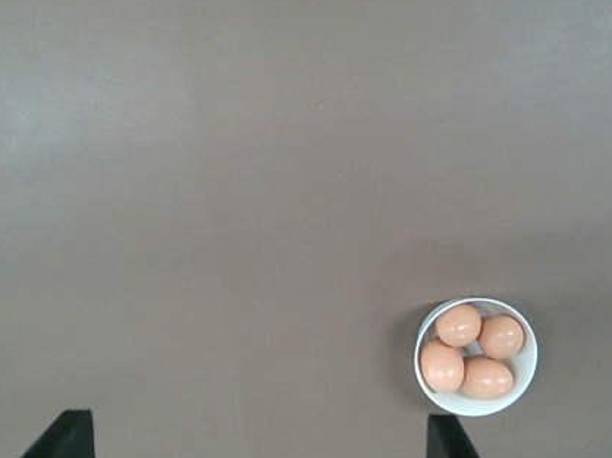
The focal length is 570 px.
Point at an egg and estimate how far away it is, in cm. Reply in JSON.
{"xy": [441, 363], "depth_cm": 54.5}
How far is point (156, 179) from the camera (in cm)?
56.7
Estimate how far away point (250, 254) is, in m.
0.576
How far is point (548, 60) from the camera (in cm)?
55.1
